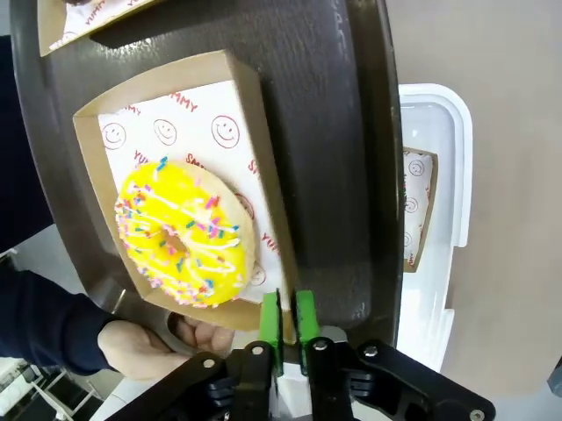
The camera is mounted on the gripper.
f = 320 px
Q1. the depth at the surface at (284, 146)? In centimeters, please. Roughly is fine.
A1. 16

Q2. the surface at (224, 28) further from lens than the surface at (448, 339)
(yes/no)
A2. No.

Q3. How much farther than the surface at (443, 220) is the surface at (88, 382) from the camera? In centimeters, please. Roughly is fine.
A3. 352

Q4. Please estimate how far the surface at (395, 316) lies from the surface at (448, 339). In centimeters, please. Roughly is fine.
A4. 34

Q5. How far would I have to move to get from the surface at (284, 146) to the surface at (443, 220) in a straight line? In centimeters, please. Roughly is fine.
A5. 26

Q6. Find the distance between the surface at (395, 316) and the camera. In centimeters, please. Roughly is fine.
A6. 16

